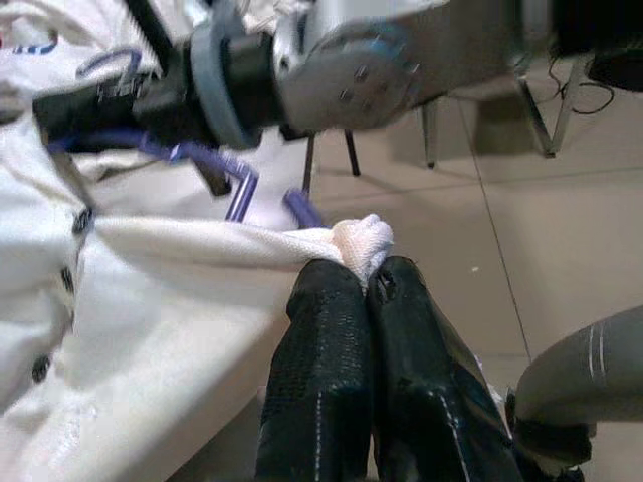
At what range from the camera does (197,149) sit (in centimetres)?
18.7

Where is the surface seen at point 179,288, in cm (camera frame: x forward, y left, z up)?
(11.5, 4.1, -1.3)

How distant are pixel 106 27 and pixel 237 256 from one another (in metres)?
0.446

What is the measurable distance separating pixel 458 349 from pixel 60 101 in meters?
0.221

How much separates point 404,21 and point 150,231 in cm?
11.8

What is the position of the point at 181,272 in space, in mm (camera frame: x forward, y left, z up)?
(112, 40, -8)

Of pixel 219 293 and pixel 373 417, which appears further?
pixel 219 293

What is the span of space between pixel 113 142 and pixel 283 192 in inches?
4.78

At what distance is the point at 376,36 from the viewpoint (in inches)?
6.06

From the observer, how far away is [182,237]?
10.7 cm

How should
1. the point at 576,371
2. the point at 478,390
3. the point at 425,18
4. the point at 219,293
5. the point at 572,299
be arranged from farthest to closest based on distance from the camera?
1. the point at 572,299
2. the point at 576,371
3. the point at 425,18
4. the point at 219,293
5. the point at 478,390

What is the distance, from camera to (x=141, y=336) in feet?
0.400

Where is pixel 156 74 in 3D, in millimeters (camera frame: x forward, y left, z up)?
(184, 77, 77)

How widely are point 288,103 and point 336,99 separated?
0.021 m

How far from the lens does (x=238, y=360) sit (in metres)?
0.107

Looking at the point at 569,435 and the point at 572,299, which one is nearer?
the point at 569,435

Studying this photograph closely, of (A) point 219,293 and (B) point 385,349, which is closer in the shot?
(B) point 385,349

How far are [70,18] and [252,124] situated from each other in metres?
0.382

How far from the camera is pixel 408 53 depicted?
0.523 feet

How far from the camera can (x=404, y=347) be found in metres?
0.063

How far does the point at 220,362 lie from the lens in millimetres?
108

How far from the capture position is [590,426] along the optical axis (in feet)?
1.495

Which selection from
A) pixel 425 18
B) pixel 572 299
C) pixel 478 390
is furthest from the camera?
pixel 572 299
